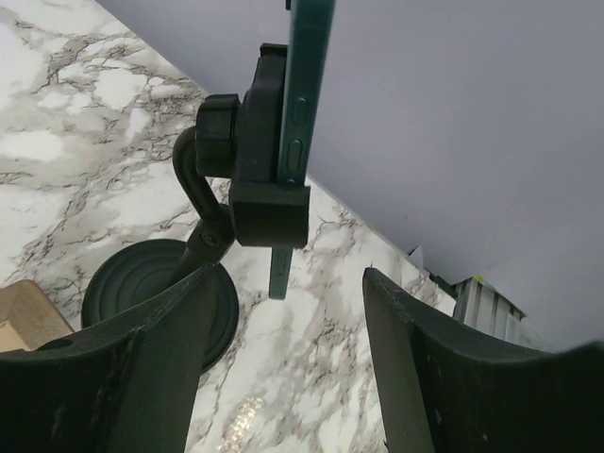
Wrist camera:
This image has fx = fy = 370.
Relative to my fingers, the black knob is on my left.
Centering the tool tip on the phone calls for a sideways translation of 0.008 metres right.
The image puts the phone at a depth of 0.067 metres.
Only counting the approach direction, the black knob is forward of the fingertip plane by 0.024 metres.
